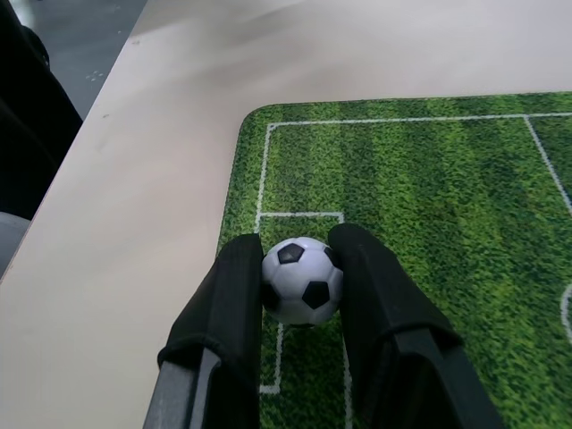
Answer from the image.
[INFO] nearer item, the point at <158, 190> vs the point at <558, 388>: point at <558, 388>
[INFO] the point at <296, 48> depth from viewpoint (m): 0.194
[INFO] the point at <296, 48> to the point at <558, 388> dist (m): 0.182
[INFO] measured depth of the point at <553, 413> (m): 0.085
